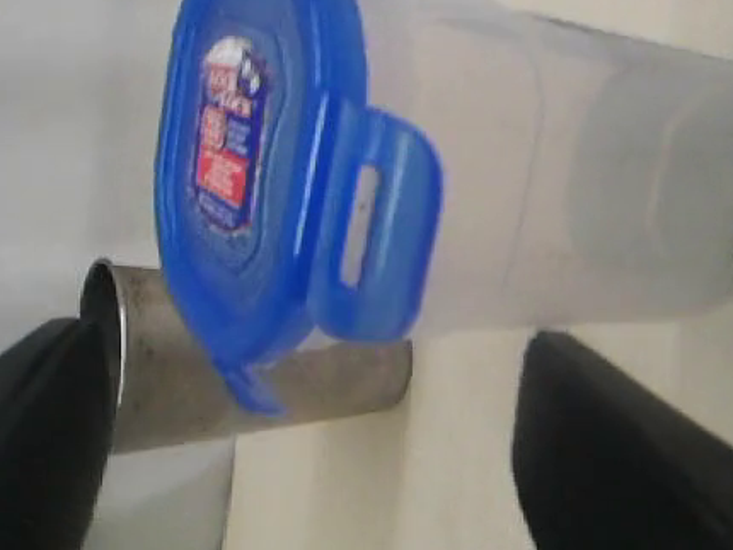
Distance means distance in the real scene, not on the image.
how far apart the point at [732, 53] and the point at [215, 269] 19.0 cm
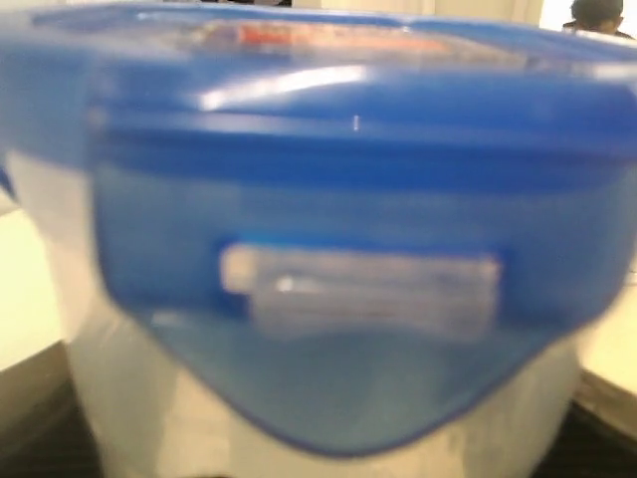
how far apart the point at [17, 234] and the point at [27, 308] 14.3 cm
